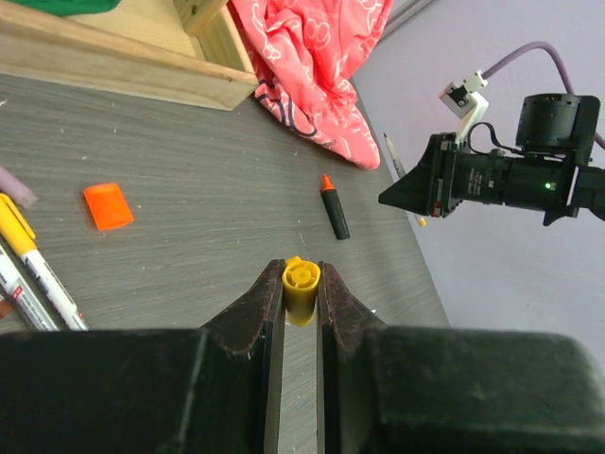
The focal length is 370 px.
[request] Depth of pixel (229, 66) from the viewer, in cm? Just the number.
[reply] 41.7
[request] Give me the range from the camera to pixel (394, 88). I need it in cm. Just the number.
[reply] 83.3
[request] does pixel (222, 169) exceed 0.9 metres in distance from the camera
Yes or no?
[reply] No.
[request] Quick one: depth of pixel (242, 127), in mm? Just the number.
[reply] 452
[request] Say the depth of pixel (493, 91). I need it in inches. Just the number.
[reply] 28.3
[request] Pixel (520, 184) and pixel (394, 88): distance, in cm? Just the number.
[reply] 51.6
